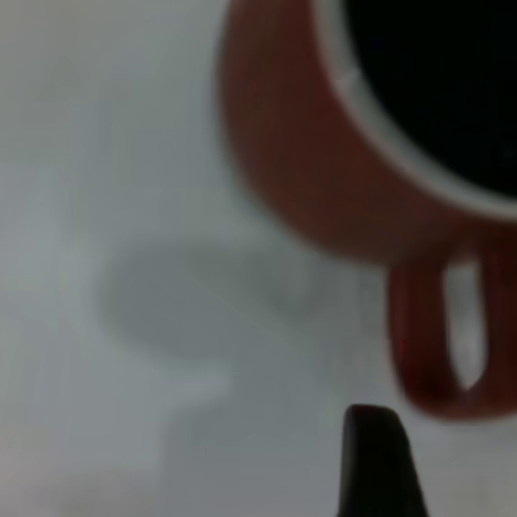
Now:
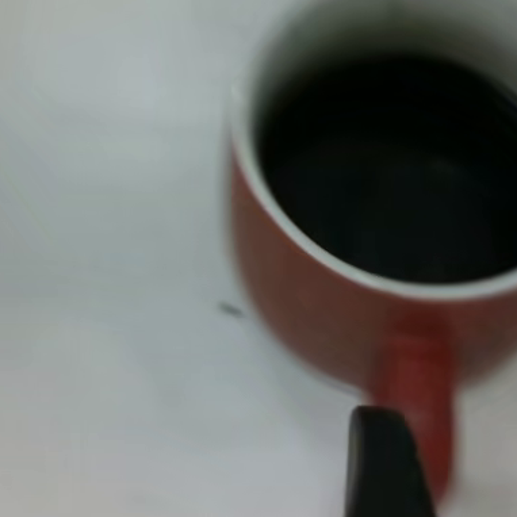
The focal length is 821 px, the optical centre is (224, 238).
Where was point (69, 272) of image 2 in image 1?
out of view
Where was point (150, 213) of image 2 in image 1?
out of view
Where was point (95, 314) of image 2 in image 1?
out of view
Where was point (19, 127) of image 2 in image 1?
out of view
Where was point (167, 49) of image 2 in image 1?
out of view
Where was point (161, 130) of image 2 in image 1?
out of view
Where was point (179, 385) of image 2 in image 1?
out of view
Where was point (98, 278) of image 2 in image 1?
out of view
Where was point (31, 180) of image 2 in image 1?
out of view
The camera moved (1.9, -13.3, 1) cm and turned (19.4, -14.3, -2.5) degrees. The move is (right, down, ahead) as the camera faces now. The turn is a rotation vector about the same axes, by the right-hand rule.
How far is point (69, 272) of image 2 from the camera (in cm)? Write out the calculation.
Same point in image 1: out of view, so can't triangulate
Depth by eye ≈ 28.1 cm
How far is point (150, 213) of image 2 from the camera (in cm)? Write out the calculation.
Same point in image 1: out of view, so can't triangulate
Depth by eye ≈ 28.5 cm
